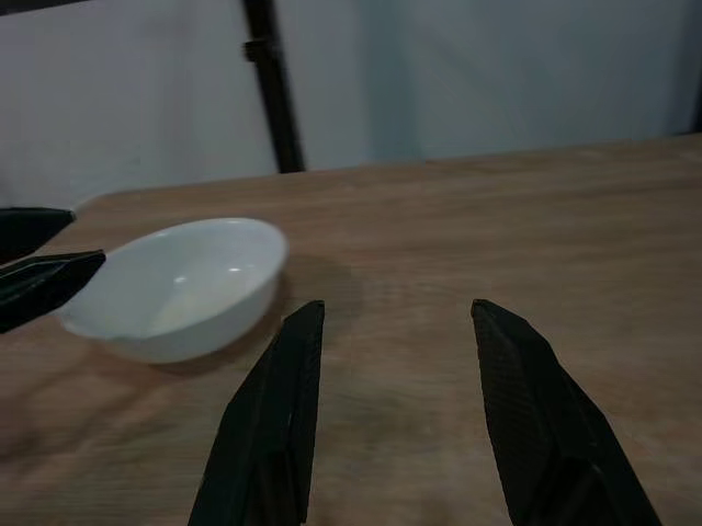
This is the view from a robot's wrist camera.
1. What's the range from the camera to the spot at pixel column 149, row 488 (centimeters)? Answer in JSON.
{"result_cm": 19.3}
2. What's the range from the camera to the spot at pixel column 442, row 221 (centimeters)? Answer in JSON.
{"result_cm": 37.9}
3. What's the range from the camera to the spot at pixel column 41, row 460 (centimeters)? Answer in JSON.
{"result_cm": 21.5}
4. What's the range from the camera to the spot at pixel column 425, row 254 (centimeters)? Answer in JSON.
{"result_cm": 33.4}
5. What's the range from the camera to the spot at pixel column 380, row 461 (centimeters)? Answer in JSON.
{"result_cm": 18.3}
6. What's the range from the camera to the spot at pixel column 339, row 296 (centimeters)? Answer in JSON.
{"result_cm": 30.0}
